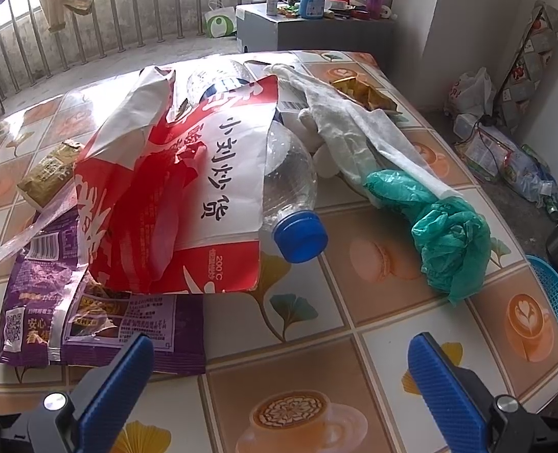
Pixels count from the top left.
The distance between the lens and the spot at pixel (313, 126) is 25.5 cm.
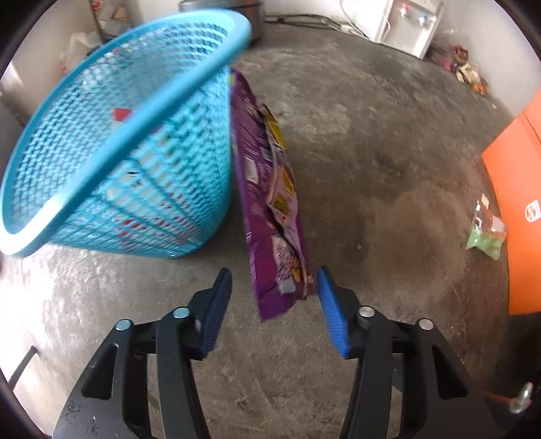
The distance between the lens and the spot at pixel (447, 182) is 33.9 cm.
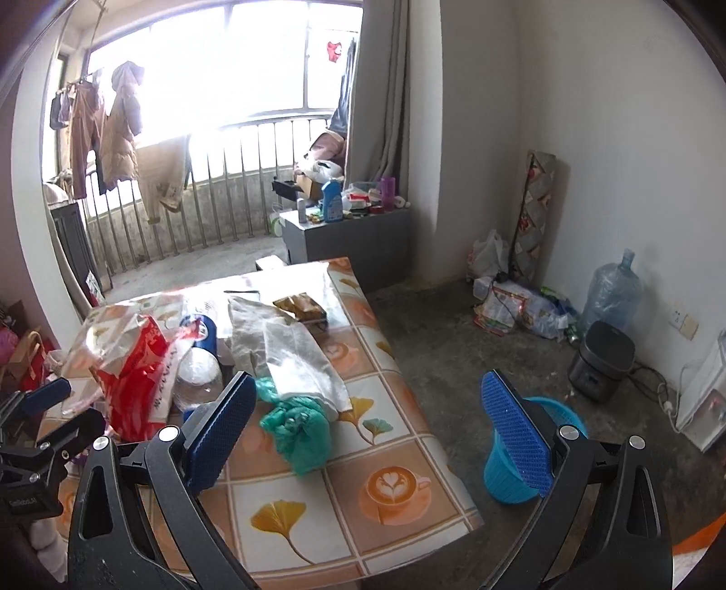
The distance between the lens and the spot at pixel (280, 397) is 24.3 cm.
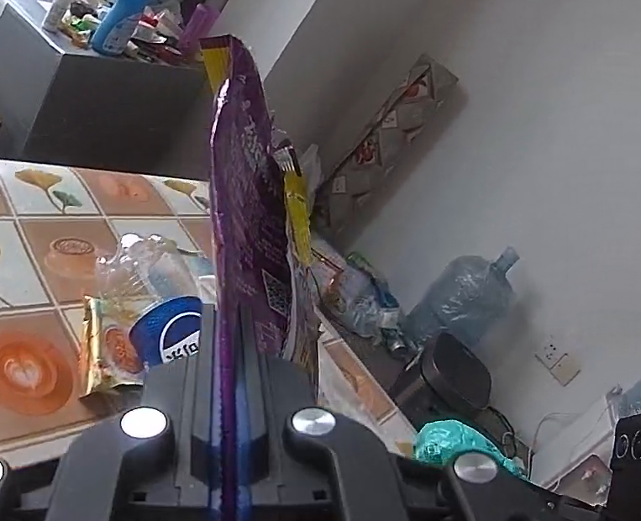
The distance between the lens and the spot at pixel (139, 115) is 125.7 cm.
